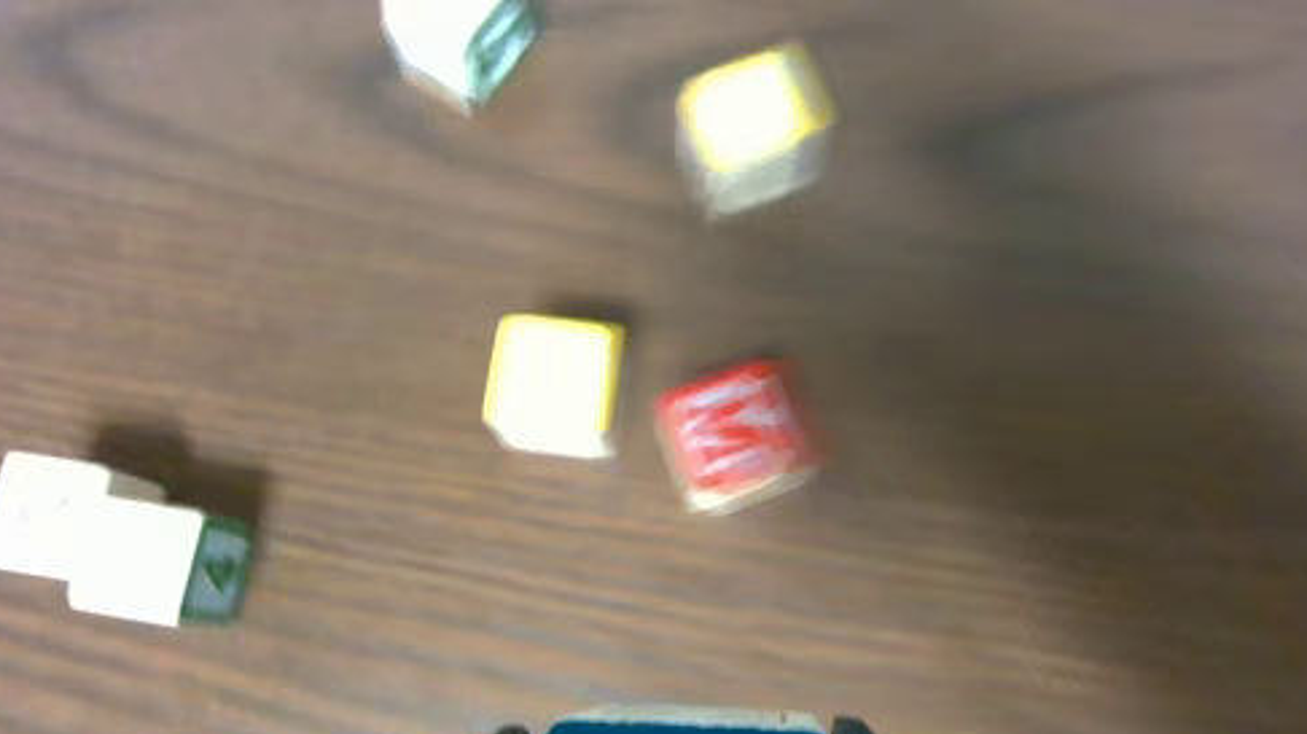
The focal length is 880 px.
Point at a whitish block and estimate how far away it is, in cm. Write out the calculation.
Position in the image: (49, 487)
Opposite edges: (57, 578), (80, 462)
Apparent span = sqrt((80 - 57)**2 + (578 - 462)**2) = 118 px
Actual span ~ 3.2 cm
Distance from the camera = focal length * actual span / apparent span = 880 * 3.2 / 118 = 23.9 cm
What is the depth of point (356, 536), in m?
0.261
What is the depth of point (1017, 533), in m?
0.256
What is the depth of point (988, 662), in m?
0.248
